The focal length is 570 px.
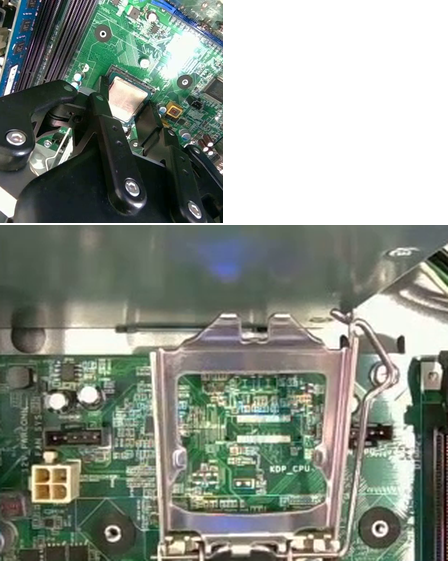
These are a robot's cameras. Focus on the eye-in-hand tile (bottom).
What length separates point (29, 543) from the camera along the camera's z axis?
0.15 metres

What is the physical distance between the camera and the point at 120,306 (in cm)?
13.8

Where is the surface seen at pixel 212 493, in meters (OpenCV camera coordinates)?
(-0.003, 0.028, 0.159)

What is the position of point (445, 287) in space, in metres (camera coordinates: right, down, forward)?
(0.060, -0.029, 0.158)

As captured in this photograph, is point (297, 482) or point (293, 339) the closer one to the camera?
point (293, 339)

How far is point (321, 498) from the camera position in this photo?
160 mm

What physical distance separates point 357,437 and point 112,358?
7.0 cm

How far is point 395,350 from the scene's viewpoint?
172 mm

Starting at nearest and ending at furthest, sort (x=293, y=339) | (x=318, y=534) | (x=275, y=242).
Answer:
(x=275, y=242), (x=293, y=339), (x=318, y=534)

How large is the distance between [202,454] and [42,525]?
4.8 cm

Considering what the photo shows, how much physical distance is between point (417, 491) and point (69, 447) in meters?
0.10

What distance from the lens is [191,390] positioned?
0.16 meters

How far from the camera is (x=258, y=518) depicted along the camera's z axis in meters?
0.15

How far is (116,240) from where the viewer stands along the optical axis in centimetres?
8.8

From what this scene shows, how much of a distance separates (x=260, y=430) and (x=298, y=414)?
0.01 m

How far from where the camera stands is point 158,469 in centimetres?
14.6

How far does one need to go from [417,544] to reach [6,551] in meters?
0.12

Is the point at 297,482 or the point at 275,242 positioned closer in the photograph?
the point at 275,242

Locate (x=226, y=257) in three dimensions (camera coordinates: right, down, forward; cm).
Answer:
(0.0, -2.3, 9.8)

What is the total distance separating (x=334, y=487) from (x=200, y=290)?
0.07 m

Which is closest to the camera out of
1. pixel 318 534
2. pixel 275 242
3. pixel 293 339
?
pixel 275 242

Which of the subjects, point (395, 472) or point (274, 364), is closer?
point (274, 364)

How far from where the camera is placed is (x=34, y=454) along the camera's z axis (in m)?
0.16
